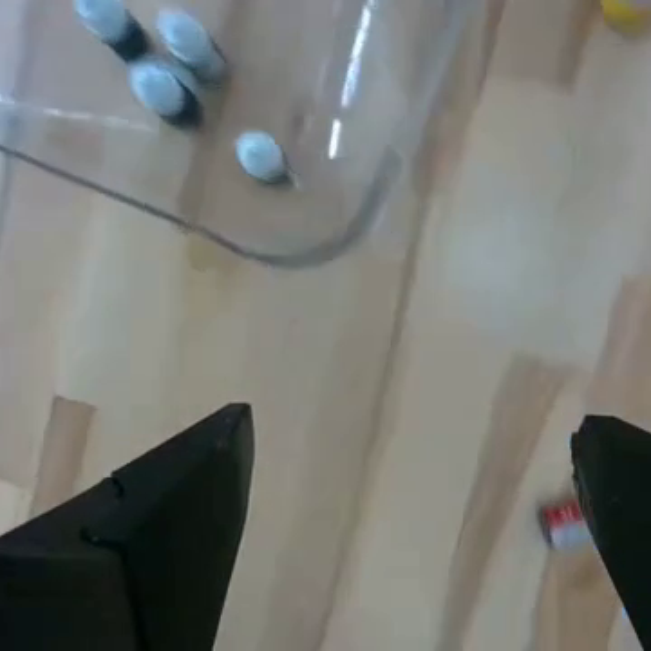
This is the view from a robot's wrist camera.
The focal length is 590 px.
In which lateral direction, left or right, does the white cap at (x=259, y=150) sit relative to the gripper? left
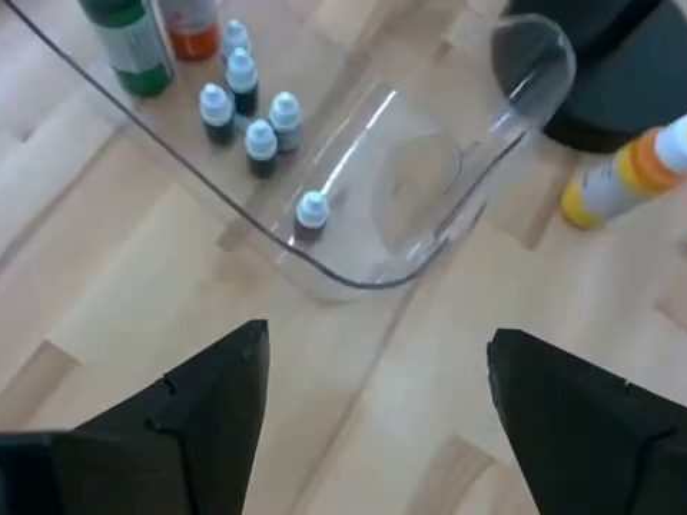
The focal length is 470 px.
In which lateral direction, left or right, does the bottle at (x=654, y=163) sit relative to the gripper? right
